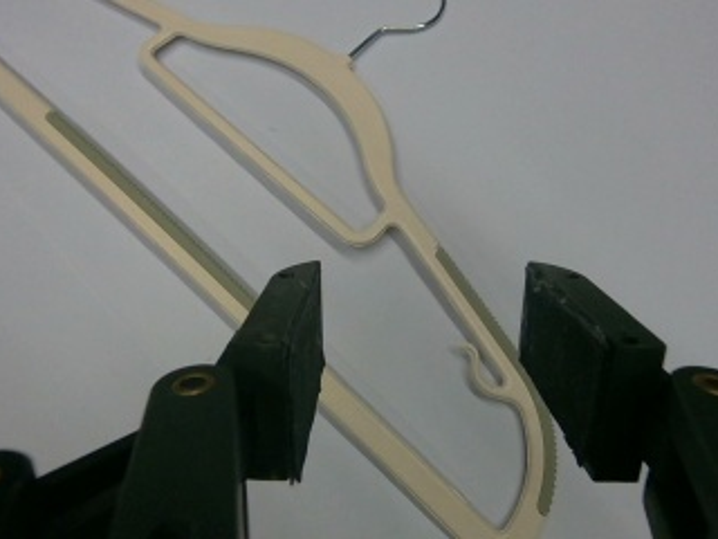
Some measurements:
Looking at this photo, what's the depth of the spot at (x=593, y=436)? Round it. 3 inches
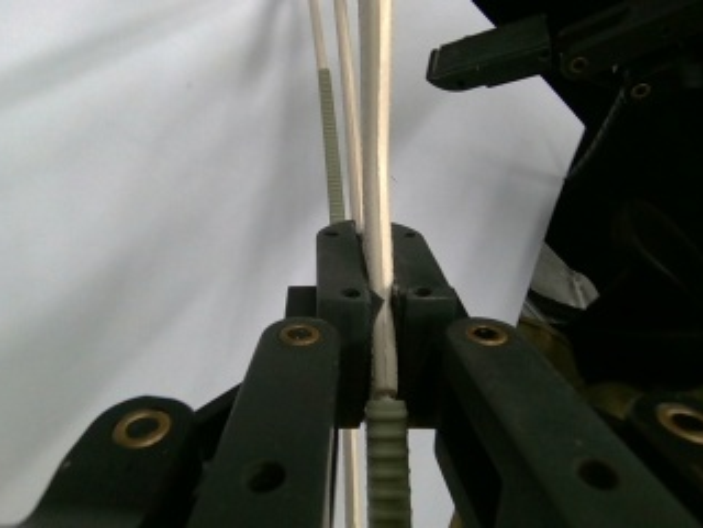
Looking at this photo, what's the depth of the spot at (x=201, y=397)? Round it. 7 inches
